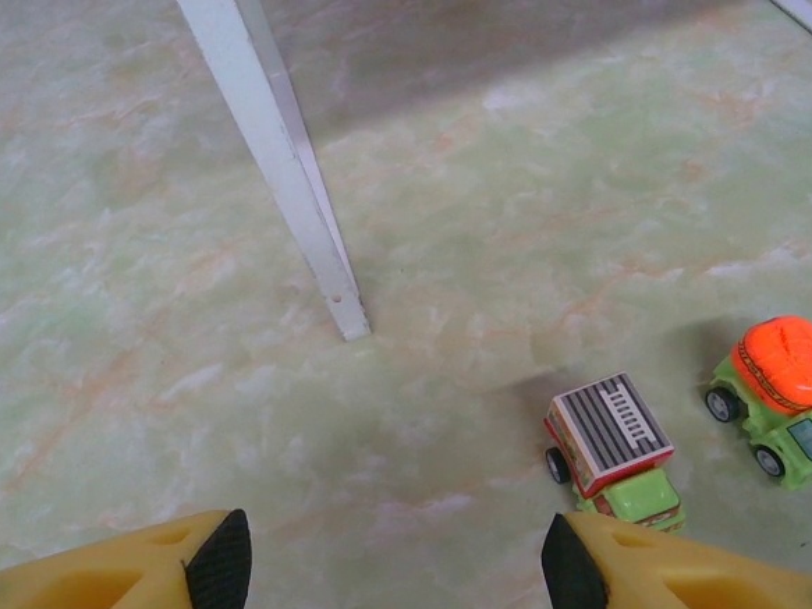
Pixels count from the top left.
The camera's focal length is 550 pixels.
Right now, the orange-topped car at (777, 376) is 0.14 m from the gripper tips.
For the TCP to aim directly at the white shelf leg at (233, 35), the required in-plane correction is 0.04 m to the left and 0.07 m up.
Horizontally, the striped-top car at (610, 449) is offset from the gripper to the right.
The striped-top car at (610, 449) sits 0.16 m from the camera.
